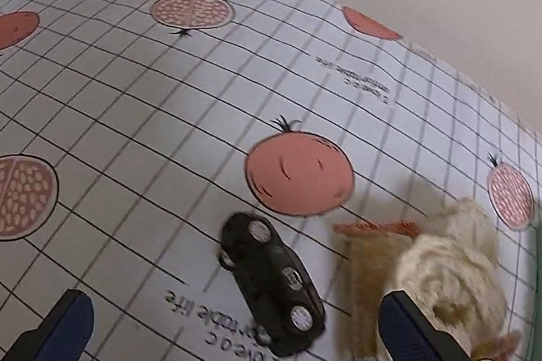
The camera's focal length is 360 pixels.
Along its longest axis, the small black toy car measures 7.2cm.
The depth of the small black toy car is 15.5cm.
